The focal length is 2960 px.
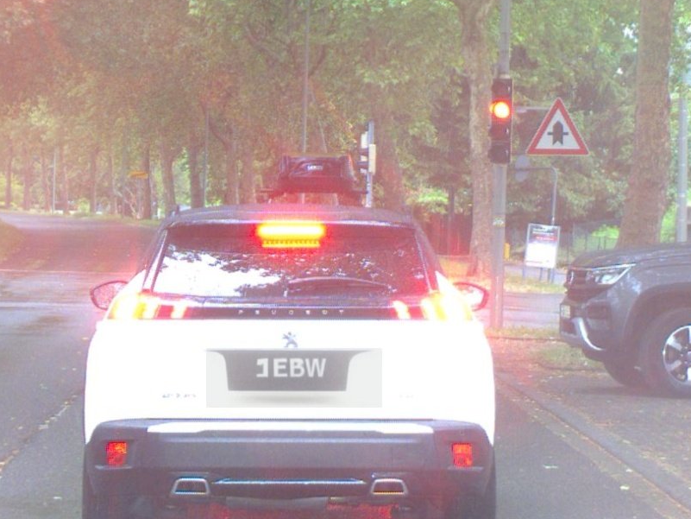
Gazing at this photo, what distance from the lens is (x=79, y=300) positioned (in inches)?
473

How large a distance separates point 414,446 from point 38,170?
1.88 metres

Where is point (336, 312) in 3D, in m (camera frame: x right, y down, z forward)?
(-0.04, 0.21, 12.01)

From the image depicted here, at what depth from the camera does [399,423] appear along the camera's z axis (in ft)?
39.4

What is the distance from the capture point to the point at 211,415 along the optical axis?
12.0 m

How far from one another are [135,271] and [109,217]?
241mm

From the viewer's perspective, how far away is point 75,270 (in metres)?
12.1

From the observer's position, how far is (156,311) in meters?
12.1

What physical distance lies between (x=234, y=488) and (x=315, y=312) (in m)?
0.78

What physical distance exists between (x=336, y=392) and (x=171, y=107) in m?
1.33

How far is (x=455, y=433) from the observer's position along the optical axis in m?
12.0

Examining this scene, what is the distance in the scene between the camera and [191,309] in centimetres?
1203

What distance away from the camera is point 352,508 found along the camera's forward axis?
1235cm

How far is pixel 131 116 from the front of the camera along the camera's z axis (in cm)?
1196

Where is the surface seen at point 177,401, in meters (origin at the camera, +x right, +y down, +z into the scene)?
(-0.68, 0.57, 12.01)

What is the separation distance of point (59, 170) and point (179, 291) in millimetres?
687

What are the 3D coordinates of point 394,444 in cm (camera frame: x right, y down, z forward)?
(20, 73, 1185)

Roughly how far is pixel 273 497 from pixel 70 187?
4.91 ft
